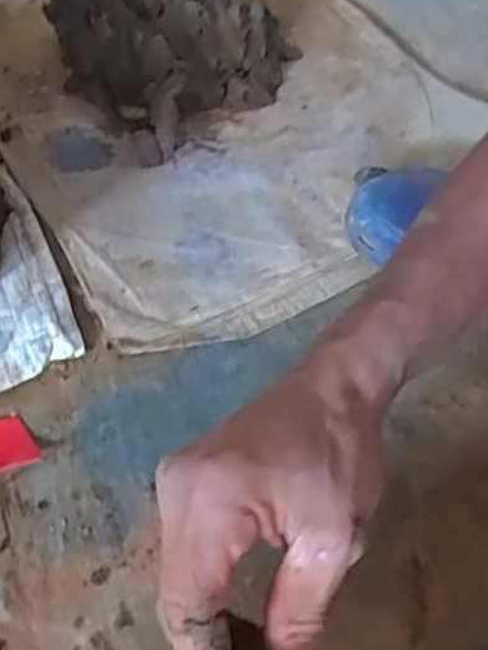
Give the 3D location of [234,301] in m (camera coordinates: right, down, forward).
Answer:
(-0.008, -0.020, 0.608)

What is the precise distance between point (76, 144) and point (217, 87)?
15.5 cm

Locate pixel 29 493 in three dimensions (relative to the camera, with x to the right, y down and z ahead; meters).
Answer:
(-0.150, 0.117, 0.518)

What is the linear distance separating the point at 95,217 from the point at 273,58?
0.270 meters

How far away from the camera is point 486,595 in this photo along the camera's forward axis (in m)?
0.493

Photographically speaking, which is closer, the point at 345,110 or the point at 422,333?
the point at 422,333

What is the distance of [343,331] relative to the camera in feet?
1.099

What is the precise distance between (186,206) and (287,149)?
0.120 metres

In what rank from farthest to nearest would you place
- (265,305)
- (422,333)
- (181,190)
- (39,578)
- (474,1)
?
1. (474,1)
2. (181,190)
3. (265,305)
4. (39,578)
5. (422,333)

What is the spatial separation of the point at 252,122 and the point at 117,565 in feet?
1.460

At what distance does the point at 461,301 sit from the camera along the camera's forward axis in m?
0.343

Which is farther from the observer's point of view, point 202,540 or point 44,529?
point 44,529

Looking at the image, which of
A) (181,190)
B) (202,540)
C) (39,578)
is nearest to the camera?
(202,540)

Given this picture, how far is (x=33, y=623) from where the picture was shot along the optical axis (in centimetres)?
47.2

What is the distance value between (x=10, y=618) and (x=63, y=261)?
0.285 metres

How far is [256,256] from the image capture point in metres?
0.635

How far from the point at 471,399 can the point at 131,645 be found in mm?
291

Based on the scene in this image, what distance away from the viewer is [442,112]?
2.407ft

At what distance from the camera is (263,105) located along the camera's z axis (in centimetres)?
74.4

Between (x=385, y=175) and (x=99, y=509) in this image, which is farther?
(x=385, y=175)

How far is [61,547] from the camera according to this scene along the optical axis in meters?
0.500

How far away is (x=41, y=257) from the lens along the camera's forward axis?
2.048 ft

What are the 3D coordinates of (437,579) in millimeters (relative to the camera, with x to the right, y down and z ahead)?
(126, 165, 498)
